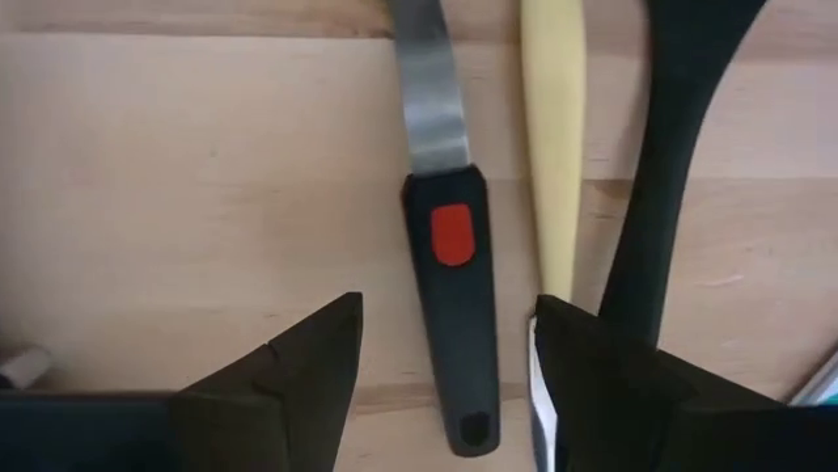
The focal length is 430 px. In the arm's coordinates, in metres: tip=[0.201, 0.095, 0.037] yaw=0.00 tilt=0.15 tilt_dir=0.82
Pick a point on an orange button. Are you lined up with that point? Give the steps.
Orange button: pixel (452, 231)
Going straight down, the gripper lands at: (439, 274)
Gap right in the picture ≈ 0.004 m
Gap up in the picture ≈ 0.015 m
Picture right, in the arm's axes = (cos(yaw), sin(yaw)) = (cos(0.00), sin(0.00)) = (1.000, 0.000)
Picture up, in the arm's axes = (-sin(yaw), cos(yaw)) = (0.000, 1.000)
Move = gap right × picture right + gap up × picture up = 0.004 × (1.000, 0.000) + 0.015 × (0.000, 1.000) = (0.004, 0.015) m
New position = tip + move = (0.201, 0.095) + (0.004, 0.015) = (0.205, 0.110) m
Distance to move = √(0.004² + 0.015²) = 0.016 m
Lined up (within 0.02 m)? 0.016 < 0.02, so yes
